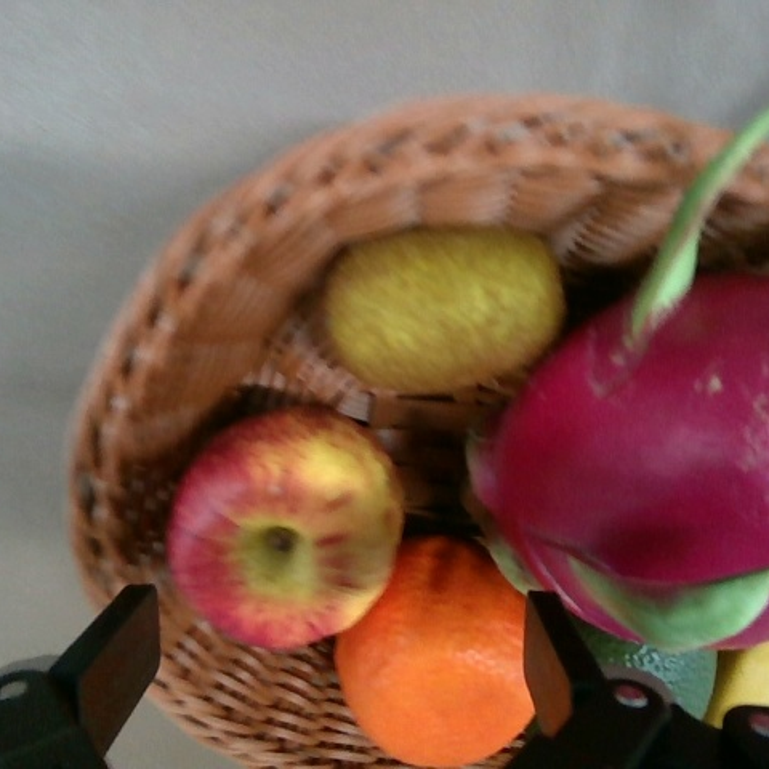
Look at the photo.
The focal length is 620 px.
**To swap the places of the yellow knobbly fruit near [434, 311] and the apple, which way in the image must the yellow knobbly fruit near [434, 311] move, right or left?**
left

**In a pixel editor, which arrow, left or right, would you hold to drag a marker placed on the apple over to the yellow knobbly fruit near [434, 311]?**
right

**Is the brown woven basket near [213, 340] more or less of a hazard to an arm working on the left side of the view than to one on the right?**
more

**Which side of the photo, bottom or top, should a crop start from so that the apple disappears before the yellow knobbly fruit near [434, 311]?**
bottom

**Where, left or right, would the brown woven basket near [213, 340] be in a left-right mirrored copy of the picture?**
right

